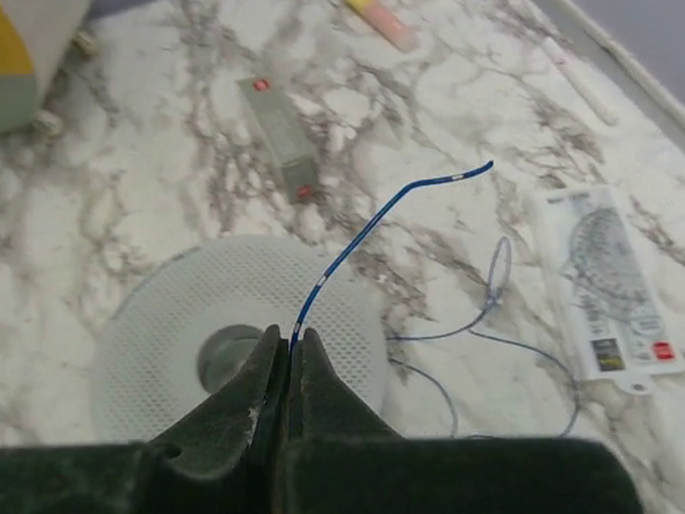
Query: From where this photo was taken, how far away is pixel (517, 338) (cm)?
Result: 45.1 cm
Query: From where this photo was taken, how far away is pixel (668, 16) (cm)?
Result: 55.3 cm
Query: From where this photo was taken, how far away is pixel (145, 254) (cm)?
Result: 50.8 cm
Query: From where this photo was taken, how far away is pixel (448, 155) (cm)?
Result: 54.7 cm
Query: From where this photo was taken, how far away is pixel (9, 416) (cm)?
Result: 43.6 cm
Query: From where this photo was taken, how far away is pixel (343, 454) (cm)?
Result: 3.3 cm
